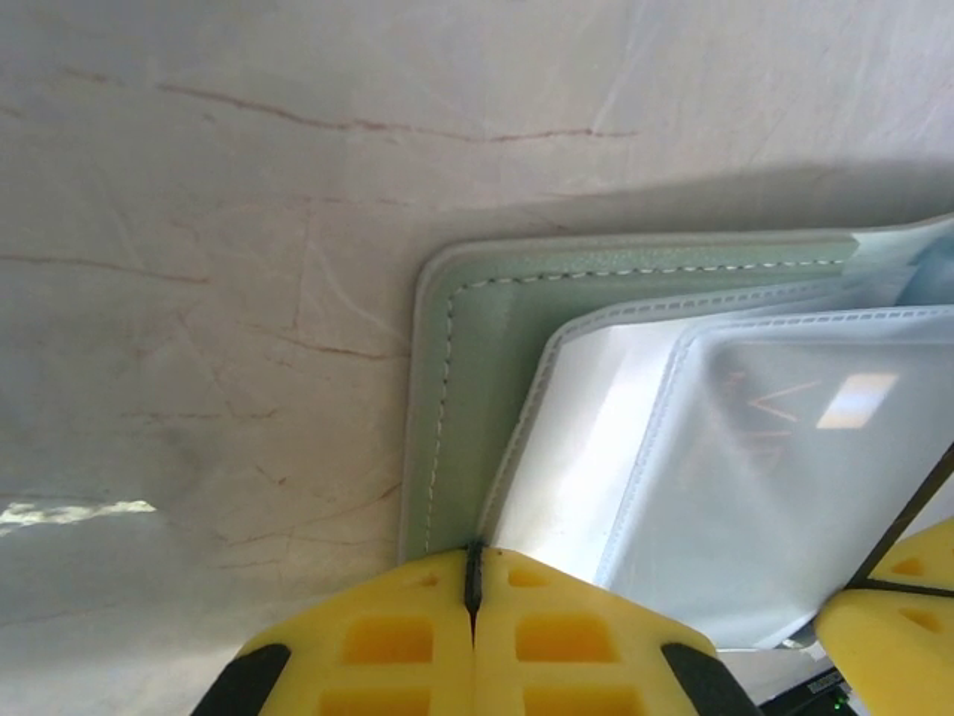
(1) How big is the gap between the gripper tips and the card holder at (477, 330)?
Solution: About 47 mm from the card holder at (477, 330).
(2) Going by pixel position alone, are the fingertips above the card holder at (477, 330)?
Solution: No.
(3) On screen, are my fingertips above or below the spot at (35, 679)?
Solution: The fingertips appear above the spot at (35, 679) in the shot.
